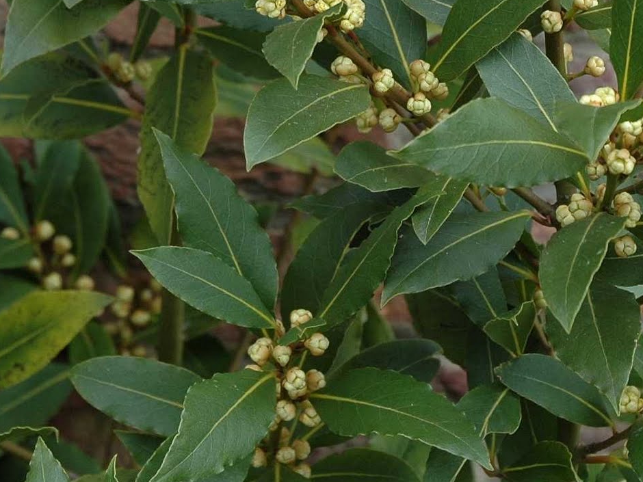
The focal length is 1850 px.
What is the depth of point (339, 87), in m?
0.607
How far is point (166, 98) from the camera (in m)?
0.753
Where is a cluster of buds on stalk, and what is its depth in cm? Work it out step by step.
Pixel: (290, 389)
Endpoints: (286, 465), (294, 310)
Size in pixels = √((294 − 286)² + (465 − 310)²) = 155 px
Actual size ≈ 5.5 cm
Distance = focal length × actual size / size in pixels = 1850 × 5.5 / 155 = 65.6 cm
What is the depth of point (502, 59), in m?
0.606
